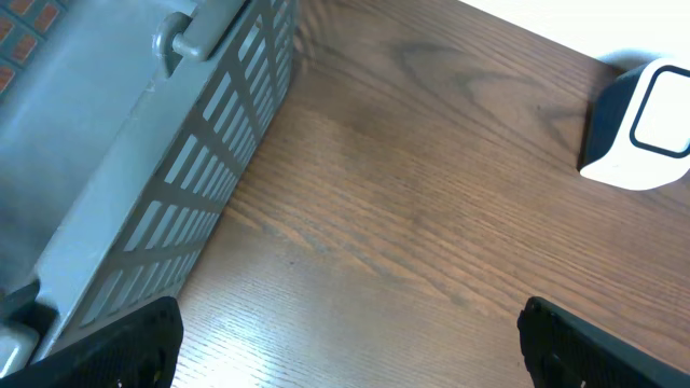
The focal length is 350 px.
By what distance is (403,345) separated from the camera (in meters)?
0.374

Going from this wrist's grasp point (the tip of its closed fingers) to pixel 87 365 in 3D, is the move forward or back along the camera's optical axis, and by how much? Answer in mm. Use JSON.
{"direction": "back", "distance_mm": 28}

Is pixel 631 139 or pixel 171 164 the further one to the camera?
pixel 631 139

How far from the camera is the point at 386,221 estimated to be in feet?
1.280

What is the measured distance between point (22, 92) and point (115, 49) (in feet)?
0.333

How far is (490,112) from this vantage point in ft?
1.376

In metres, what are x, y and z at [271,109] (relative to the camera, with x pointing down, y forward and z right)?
(-0.082, 0.338, -0.074)

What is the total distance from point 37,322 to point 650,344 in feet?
1.808

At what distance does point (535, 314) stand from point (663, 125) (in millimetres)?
400

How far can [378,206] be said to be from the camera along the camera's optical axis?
39.2cm

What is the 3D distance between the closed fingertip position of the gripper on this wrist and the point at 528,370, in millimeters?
49

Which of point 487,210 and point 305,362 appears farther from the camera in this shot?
point 487,210

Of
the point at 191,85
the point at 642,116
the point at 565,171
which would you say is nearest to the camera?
the point at 191,85

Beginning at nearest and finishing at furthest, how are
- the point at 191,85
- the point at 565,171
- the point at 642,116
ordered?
the point at 191,85 < the point at 642,116 < the point at 565,171

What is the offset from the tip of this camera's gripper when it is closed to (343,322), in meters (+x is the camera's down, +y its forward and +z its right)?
(0.102, 0.276, -0.004)

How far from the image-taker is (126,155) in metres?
0.149

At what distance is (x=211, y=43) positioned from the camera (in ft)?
0.521

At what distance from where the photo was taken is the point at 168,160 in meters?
0.160

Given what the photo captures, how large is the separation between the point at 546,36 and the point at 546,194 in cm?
20.3

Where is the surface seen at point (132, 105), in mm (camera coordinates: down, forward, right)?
(-97, 377, -235)

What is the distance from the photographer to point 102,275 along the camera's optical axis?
149 mm

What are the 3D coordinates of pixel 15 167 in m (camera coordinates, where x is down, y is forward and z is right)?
(-0.028, 0.356, -0.342)

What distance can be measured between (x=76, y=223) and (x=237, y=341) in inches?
10.11

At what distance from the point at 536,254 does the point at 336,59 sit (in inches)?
12.76

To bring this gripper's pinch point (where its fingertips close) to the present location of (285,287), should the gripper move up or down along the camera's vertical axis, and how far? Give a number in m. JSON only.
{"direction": "down", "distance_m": 0.064}

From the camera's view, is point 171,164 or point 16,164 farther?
point 16,164

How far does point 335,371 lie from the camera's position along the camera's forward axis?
1.194 feet
